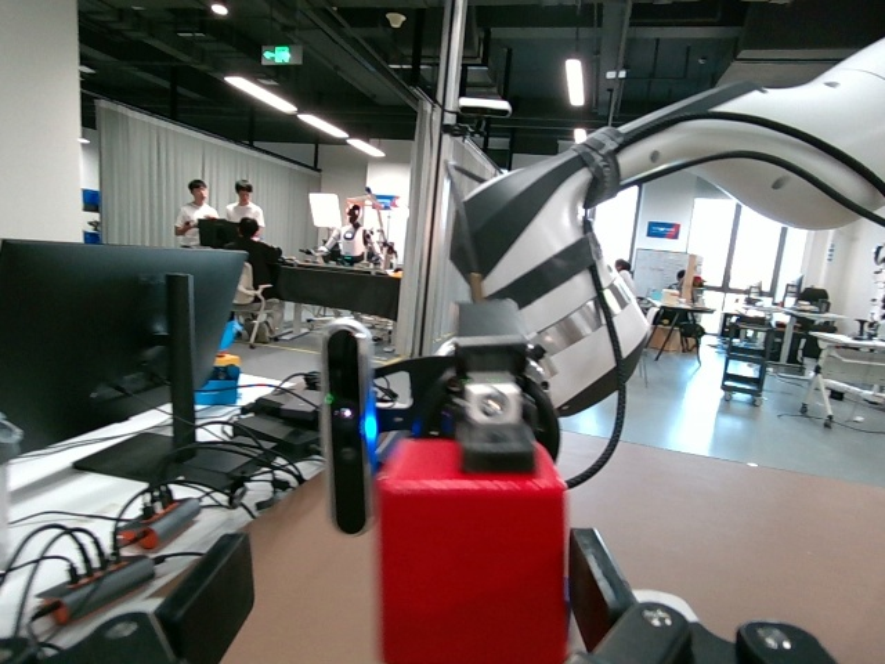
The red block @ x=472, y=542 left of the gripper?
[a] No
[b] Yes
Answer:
a
